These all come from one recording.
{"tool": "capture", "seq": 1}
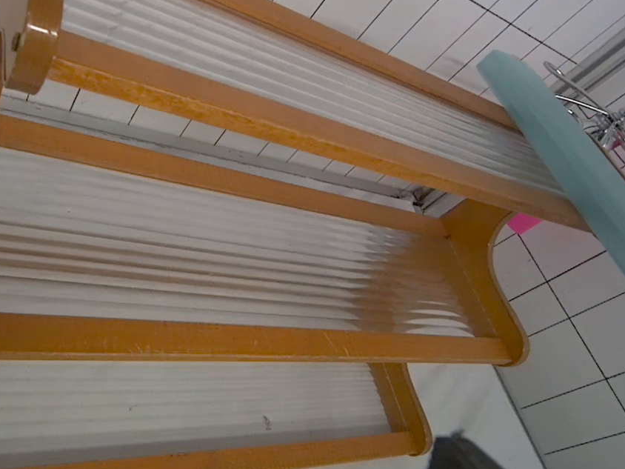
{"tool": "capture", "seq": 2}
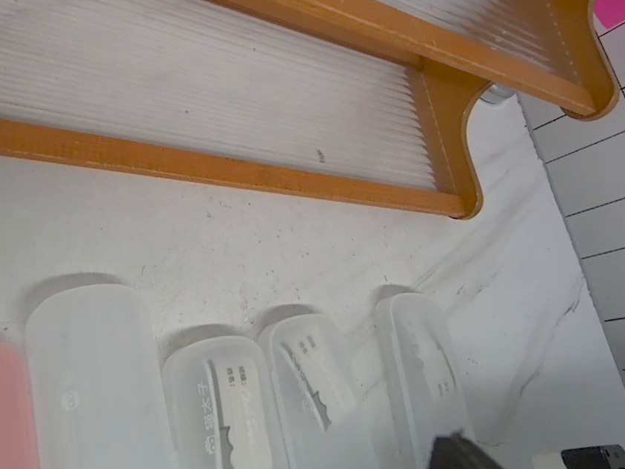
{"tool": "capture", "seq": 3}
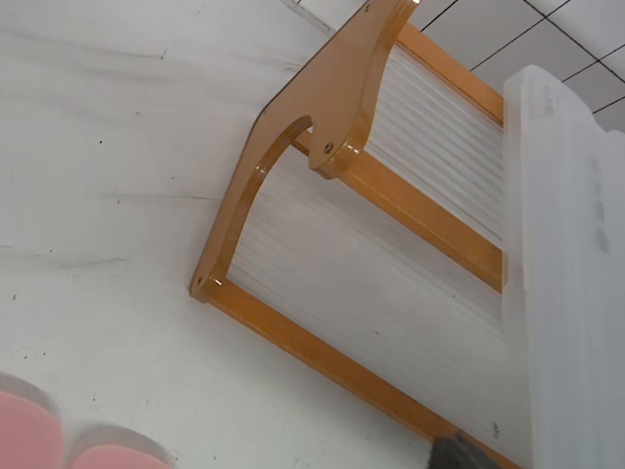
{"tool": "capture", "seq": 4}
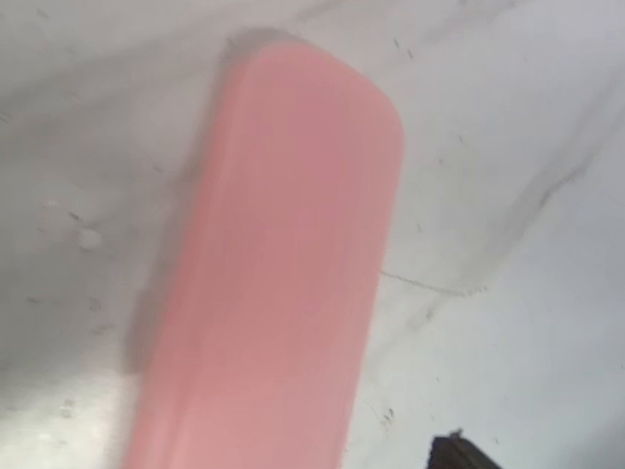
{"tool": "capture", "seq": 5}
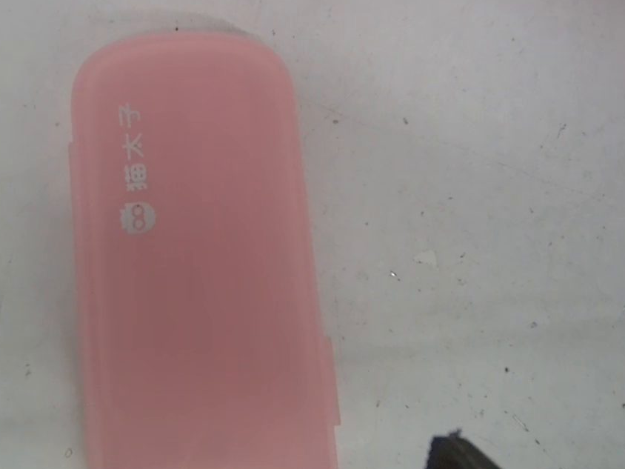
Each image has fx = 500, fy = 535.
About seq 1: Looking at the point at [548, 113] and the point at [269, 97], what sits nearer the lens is the point at [269, 97].
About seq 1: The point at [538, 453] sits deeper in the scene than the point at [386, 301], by 0.369 meters.
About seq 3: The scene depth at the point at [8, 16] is 0.336 meters.
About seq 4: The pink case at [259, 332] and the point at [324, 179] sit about 0.059 meters from each other.
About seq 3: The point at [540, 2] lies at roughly 0.565 meters from the camera.
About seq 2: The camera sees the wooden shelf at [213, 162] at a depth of 0.362 meters.
